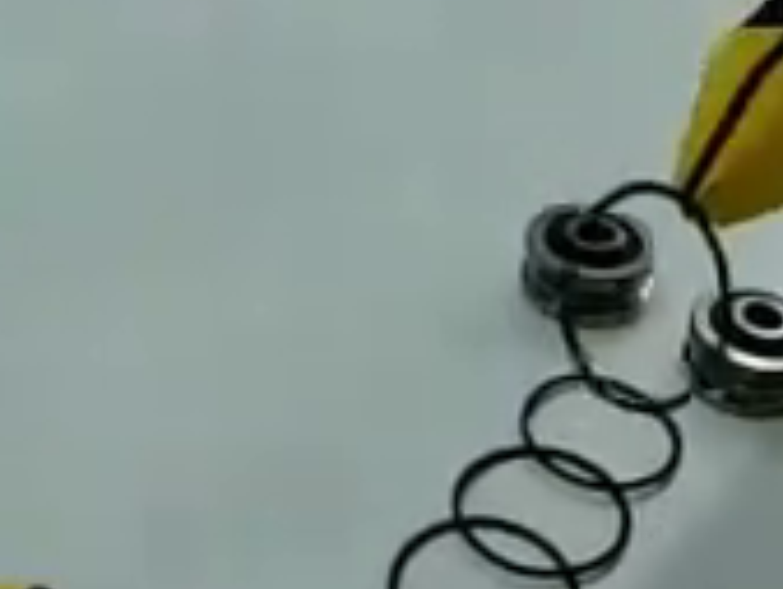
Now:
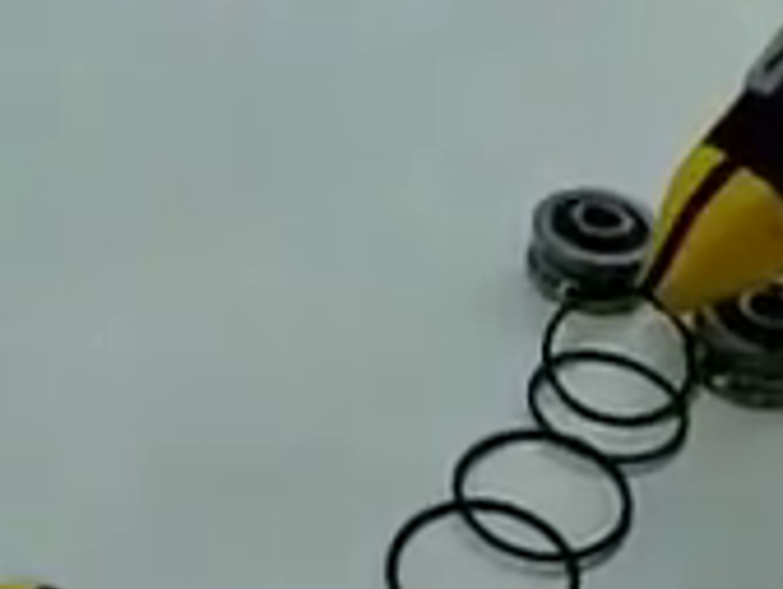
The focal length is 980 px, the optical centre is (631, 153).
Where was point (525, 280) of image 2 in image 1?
[520, 296]
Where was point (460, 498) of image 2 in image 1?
[459, 516]
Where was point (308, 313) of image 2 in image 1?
[304, 332]
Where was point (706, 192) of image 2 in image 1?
moved
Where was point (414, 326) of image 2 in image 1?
[410, 344]
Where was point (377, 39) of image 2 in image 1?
[368, 55]
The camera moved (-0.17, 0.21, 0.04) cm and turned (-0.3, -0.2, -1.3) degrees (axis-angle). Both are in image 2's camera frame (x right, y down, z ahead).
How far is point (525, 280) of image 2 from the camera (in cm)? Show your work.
Same point in image 1: (520, 296)
Lens distortion: small
Corrected for the turn = (520, 296) rotated by (0.3, 0.2, 1.3) degrees = (520, 288)
Shift in y = 288 - 280 = 8 px, too small to triangulate
Estimated depth: about 30.2 cm
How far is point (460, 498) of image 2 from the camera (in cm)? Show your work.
Same point in image 1: (459, 516)
Lens distortion: too large to triangulate
Estimated depth: about 22.2 cm
